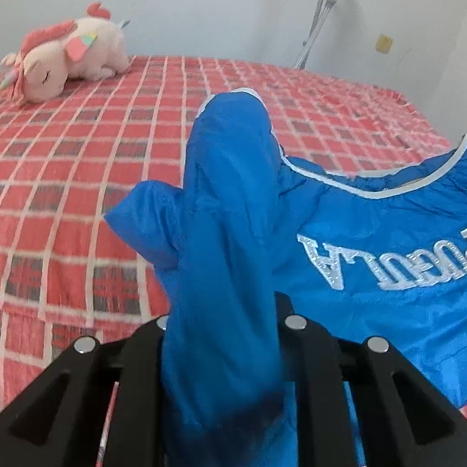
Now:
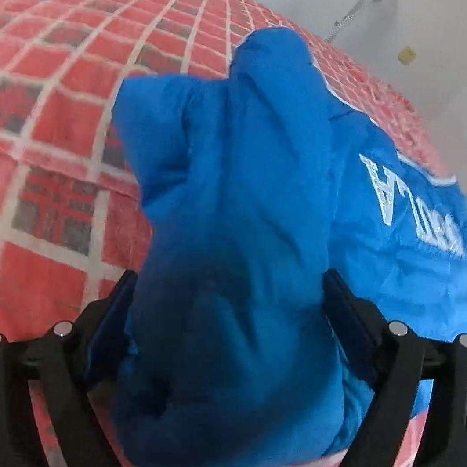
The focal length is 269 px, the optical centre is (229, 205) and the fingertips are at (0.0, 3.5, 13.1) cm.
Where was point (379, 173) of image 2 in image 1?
[319, 249]
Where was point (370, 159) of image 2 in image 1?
[309, 237]
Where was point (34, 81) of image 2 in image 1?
[35, 253]
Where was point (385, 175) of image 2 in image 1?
[326, 250]
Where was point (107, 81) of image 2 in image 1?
[85, 239]
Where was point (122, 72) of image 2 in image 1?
[94, 225]
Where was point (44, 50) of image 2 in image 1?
[34, 219]
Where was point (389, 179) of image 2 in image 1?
[331, 252]
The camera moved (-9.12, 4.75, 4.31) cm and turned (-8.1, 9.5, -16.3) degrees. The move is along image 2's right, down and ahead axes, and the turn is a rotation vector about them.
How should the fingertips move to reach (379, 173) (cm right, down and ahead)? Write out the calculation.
Match in image 1: (319, 249)
Lens distortion: too large to triangulate
Depth by eye ≈ 17.5 cm
Right of the camera ≈ 11.1 cm
Down from the camera ≈ -2.4 cm
From the fingertips = (right, down, depth) - fingertips = (11.1, -2.4, 17.5) - (0.0, 3.5, 13.1) = (11.1, -5.9, 4.4) cm
If I closed now, would that point be between the fingertips? no
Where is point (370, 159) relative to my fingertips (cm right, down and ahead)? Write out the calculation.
Match in image 1: (309, 237)
Lens distortion: too large to triangulate
Depth by eye ≈ 17.8 cm
Right of the camera ≈ 10.5 cm
Down from the camera ≈ -3.4 cm
From the fingertips = (right, down, depth) - fingertips = (10.5, -3.4, 17.8) - (0.0, 3.5, 13.1) = (10.5, -6.9, 4.7) cm
If I closed now, would that point be between the fingertips? no
